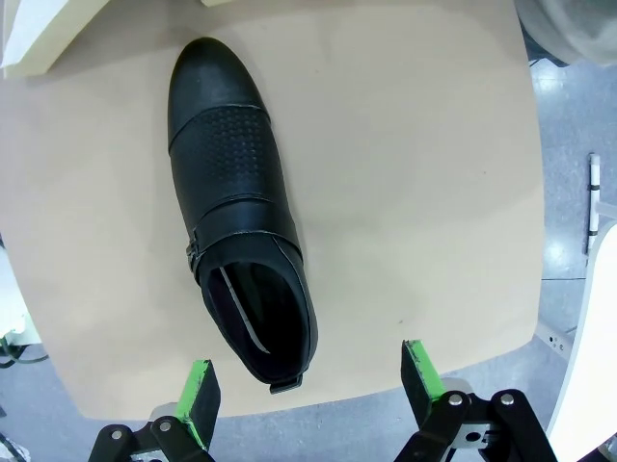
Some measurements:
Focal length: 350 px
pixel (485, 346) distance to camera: 14.1 in
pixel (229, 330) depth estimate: 9.3 in
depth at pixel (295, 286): 8.9 in
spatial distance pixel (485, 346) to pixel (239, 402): 11.3 in
